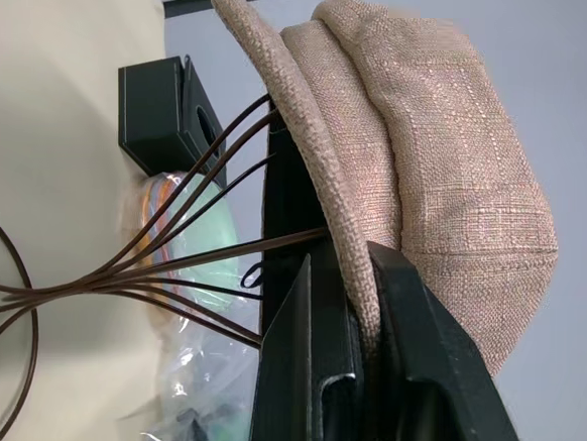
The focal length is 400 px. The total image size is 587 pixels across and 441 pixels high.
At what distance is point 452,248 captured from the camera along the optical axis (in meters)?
0.10

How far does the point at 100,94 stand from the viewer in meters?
0.44

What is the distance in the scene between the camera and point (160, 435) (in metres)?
0.38

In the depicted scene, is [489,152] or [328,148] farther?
[489,152]

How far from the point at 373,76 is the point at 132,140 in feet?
1.26

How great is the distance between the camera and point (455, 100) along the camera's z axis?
4.69 inches

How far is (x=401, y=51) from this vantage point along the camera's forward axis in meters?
0.13

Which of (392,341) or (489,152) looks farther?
(489,152)

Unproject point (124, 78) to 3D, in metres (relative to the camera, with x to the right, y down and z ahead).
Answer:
(-0.205, -0.173, 0.480)

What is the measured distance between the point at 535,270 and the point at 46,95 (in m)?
0.41

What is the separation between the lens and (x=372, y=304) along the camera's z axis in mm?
67

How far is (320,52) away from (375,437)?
0.361 feet

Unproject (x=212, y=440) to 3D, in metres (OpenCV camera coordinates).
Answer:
(-0.080, 0.218, 0.386)

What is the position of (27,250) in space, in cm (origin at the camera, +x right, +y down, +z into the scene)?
(-20.1, 2.3, 29.5)

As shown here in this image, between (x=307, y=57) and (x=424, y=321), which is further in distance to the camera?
(x=307, y=57)

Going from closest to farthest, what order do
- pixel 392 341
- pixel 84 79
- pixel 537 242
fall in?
pixel 392 341 < pixel 537 242 < pixel 84 79

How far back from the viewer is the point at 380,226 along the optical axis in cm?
10.6

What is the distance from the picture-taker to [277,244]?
0.318 feet

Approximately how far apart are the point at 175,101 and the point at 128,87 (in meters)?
0.07

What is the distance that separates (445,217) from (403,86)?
42mm

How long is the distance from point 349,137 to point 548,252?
2.36 inches

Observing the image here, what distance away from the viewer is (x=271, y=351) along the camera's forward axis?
0.06 metres

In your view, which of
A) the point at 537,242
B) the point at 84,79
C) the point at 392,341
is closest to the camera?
the point at 392,341
